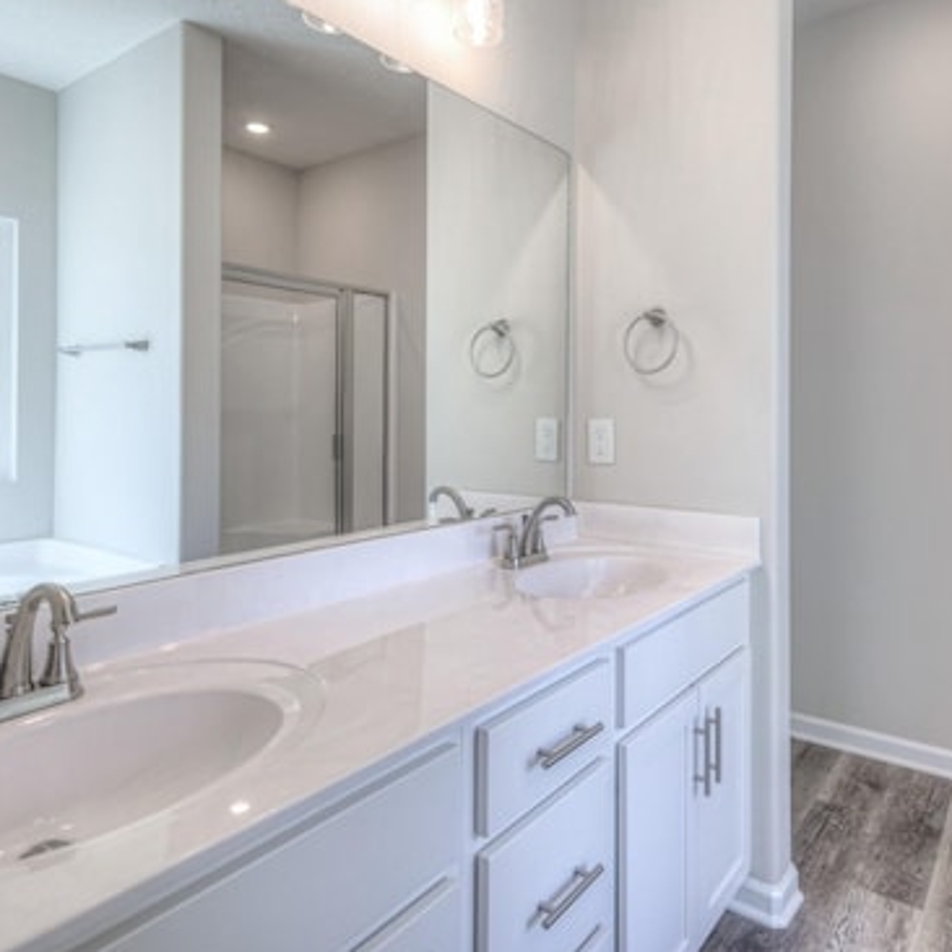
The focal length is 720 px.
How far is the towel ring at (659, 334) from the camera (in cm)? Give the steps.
Edges: (652, 306), (652, 376)
Actual size ≈ 18.4 cm
Apparent size = 376 - 306 = 70 px
Depth = focal length × actual size / apparent size = 720 × 18.4 / 70 = 189.3 cm
